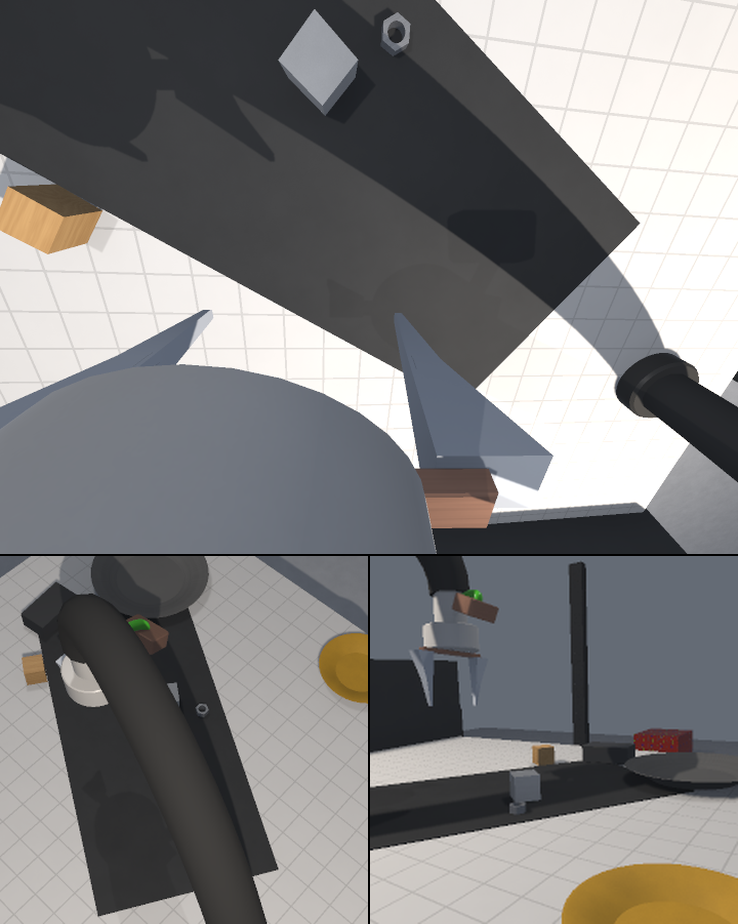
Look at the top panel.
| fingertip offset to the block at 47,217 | left: 0.195m, up: 0.035m and forward: 0.083m |
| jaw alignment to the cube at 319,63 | right: 0.003m and up: 0.130m |
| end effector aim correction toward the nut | right: 0.061m and up: 0.160m |
